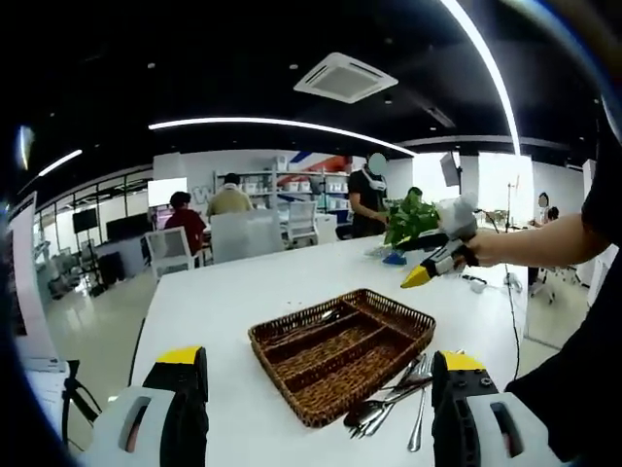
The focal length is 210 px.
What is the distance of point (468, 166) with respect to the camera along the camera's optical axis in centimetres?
367.7

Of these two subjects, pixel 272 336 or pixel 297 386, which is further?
pixel 272 336

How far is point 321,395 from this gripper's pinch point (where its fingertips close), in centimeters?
24.7

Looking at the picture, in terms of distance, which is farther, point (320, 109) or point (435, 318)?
point (320, 109)

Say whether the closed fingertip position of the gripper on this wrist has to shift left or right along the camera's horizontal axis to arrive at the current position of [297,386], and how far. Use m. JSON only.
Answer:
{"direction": "left", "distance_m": 0.040}

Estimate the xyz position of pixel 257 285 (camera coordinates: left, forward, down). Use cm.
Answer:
(24.8, 74.1, 12.8)

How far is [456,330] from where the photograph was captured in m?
0.418

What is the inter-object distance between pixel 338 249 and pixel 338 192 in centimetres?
413.2

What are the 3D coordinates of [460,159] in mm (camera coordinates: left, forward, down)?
(-3359, 3840, -2259)

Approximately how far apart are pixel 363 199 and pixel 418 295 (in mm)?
1215

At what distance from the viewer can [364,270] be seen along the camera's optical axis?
2.829ft

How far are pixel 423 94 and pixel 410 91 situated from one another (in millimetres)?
218

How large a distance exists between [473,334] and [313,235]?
2.655 m

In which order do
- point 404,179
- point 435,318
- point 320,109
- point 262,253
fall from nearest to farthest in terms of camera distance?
point 435,318, point 262,253, point 320,109, point 404,179

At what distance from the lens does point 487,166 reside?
3232 mm

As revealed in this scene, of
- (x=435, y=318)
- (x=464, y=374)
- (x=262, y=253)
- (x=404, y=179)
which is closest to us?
(x=464, y=374)

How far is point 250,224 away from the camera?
49.33 inches

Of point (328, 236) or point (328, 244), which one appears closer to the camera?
point (328, 244)

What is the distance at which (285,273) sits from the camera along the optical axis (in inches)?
33.80

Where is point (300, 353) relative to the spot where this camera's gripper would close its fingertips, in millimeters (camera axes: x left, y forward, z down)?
(43, 263, 160)

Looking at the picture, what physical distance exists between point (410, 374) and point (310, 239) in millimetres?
2691

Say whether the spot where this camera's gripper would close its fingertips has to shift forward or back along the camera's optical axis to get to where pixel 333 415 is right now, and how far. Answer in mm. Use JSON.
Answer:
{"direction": "forward", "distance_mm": 110}

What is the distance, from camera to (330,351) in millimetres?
391

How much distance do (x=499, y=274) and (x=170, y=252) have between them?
237.1cm

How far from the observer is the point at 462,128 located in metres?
2.901

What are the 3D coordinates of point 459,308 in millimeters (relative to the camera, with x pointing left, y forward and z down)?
(-415, 510, 175)

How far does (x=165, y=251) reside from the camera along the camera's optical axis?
1.480 metres
